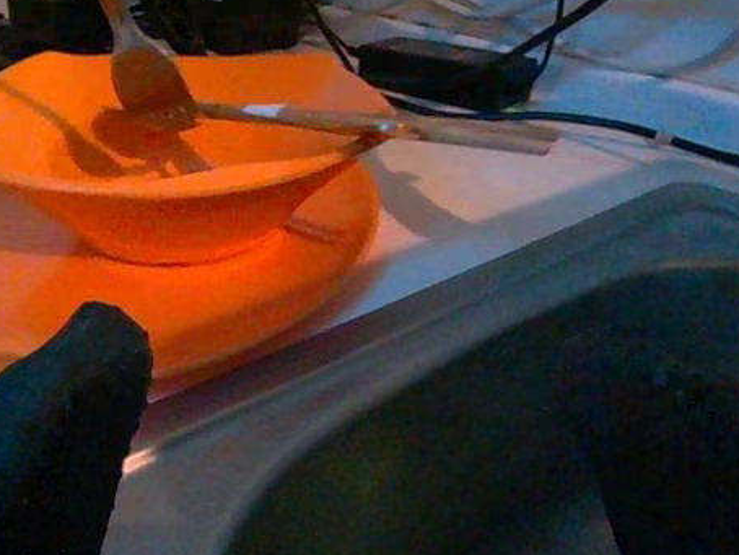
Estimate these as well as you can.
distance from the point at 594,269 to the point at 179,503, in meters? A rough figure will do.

0.21 m

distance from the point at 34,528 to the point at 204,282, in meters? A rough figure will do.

0.19 m

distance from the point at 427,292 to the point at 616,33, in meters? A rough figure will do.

0.29 m

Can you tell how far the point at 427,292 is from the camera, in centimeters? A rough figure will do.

27 cm

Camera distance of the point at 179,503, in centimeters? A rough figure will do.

17 cm

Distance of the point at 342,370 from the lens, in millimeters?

224 mm

